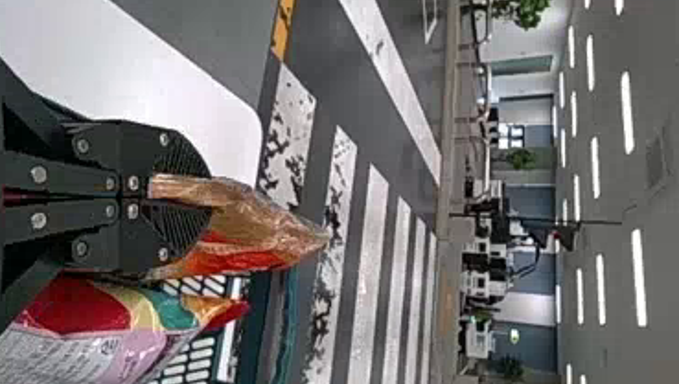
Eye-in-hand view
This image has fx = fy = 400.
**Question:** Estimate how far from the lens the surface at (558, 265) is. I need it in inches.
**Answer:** 501.5 in

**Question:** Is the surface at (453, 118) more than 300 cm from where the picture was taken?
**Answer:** yep

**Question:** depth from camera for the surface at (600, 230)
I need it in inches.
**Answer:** 292.5 in

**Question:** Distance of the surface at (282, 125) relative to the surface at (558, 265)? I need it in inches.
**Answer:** 520.4 in

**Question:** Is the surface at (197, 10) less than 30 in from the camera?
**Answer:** nope

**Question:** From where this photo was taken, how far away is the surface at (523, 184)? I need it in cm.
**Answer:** 1363.2 cm

